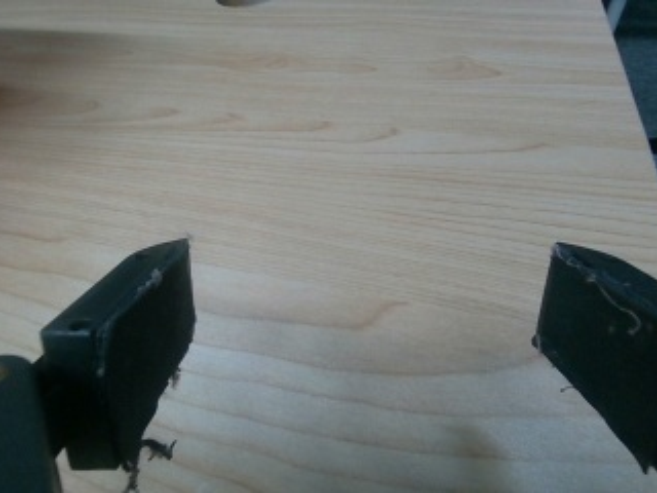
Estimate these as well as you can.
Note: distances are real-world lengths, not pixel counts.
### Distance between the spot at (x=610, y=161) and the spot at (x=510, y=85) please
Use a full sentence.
The real-world distance between the spot at (x=610, y=161) and the spot at (x=510, y=85) is approximately 71 millimetres.

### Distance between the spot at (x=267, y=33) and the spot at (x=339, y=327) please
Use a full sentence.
The real-world distance between the spot at (x=267, y=33) and the spot at (x=339, y=327) is approximately 233 millimetres.

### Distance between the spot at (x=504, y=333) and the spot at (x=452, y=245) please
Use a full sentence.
The real-world distance between the spot at (x=504, y=333) and the spot at (x=452, y=245) is approximately 39 millimetres.

